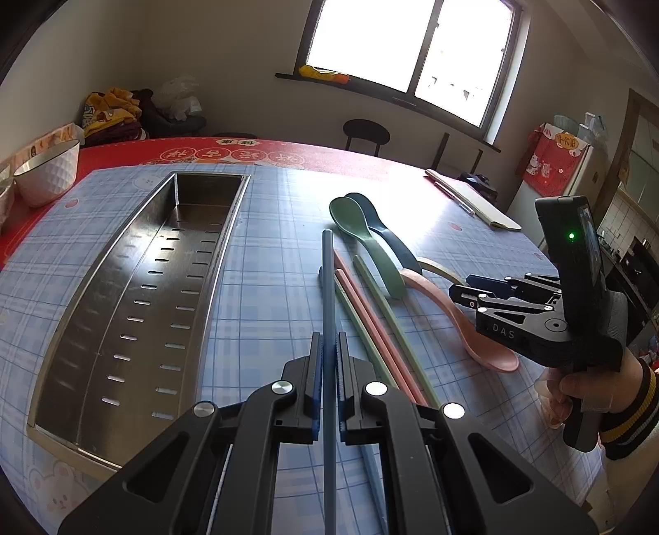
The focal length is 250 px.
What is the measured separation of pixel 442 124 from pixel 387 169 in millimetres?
1091

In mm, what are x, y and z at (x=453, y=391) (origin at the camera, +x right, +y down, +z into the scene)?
(92, 86, 154)

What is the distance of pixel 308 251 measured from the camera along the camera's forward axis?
24.0 centimetres

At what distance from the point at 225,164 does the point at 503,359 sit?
0.452 m

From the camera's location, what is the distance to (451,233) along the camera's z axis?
359 mm

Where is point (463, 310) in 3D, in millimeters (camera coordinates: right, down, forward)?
(136, 37, 226)

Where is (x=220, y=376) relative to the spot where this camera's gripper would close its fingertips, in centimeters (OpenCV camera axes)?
(-6.2, 2.6, 0.0)

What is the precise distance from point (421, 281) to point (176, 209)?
26.7cm

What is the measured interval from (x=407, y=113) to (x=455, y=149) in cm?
42.8

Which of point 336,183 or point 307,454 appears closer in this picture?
point 307,454

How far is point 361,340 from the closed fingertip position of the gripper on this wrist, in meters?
0.053

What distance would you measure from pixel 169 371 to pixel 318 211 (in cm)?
24.0

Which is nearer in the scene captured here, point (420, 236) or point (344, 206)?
point (344, 206)

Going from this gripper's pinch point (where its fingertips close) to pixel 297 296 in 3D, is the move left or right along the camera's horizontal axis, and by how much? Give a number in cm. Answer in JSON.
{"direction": "left", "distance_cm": 2.2}

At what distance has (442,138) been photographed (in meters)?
1.280

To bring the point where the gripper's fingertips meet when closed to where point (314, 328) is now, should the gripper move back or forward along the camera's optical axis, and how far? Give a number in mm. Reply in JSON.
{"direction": "forward", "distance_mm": 44}

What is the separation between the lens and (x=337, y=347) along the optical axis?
10.6 cm

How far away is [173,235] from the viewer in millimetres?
211

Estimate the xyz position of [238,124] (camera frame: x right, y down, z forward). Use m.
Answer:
(-0.436, -0.733, 1.038)

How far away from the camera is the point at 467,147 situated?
133.8 centimetres

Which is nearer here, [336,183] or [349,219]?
[349,219]

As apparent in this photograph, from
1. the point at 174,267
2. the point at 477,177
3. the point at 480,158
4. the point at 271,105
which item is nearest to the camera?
the point at 174,267

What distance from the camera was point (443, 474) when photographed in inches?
1.94

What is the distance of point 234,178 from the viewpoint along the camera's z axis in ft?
0.809

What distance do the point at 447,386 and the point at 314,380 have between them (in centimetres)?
12.6

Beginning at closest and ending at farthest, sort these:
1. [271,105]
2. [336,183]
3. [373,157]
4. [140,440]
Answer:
1. [140,440]
2. [336,183]
3. [373,157]
4. [271,105]

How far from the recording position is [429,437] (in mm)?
61
